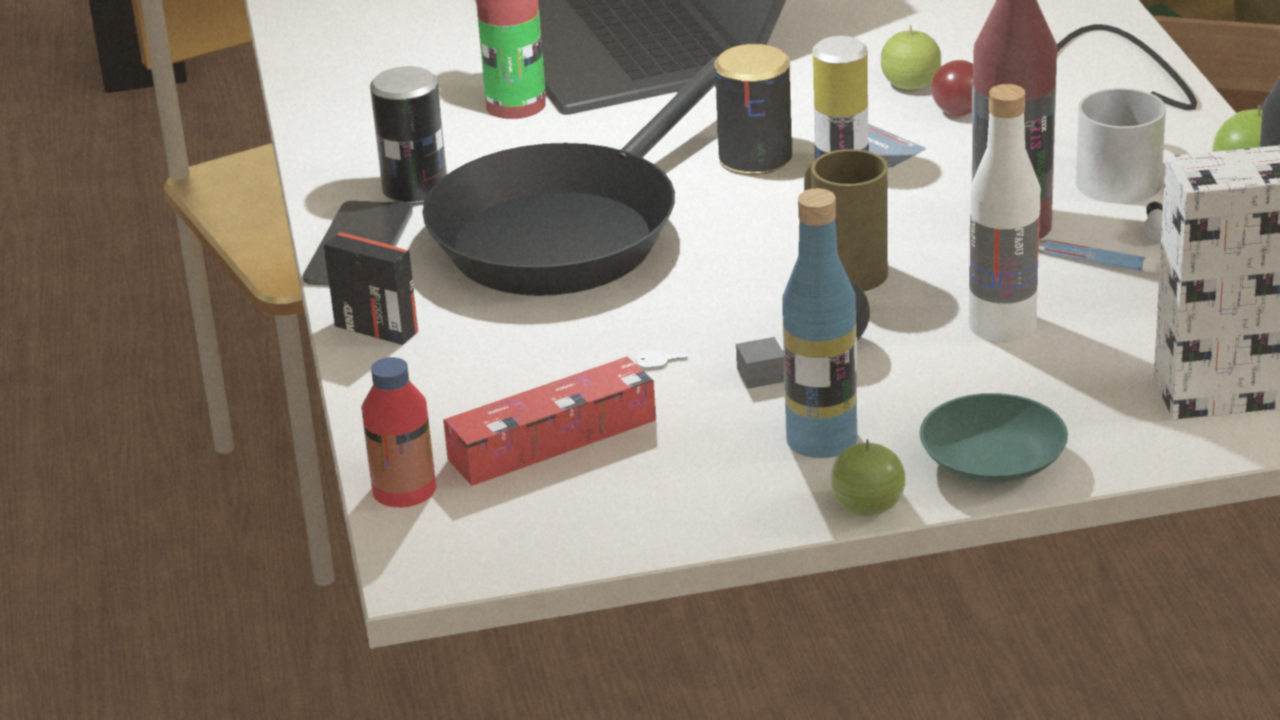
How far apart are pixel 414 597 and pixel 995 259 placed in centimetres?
59.9

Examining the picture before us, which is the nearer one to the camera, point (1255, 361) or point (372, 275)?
point (1255, 361)

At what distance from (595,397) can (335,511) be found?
164.9 cm

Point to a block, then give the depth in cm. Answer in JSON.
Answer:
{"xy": [760, 362], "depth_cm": 234.9}

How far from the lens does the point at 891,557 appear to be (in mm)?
2187

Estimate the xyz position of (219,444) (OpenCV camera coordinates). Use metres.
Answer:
(-0.619, 0.124, 4.008)

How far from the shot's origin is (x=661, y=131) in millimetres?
2673

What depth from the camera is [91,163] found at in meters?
4.814

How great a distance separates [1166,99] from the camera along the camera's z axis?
9.052 feet

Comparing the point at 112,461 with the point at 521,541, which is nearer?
the point at 521,541

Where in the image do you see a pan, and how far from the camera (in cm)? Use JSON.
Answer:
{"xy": [559, 208], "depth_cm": 264.1}

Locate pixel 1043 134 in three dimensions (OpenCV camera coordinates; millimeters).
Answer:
(369, -206, 2490)

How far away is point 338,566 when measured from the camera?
12.350 ft

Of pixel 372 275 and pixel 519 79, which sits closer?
pixel 372 275

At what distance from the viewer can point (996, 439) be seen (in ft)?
7.442

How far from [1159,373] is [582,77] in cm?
80.2

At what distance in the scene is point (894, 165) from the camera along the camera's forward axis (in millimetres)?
2684

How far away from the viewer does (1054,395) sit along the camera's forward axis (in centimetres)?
232.6

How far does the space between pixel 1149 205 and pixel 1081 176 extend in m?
0.086
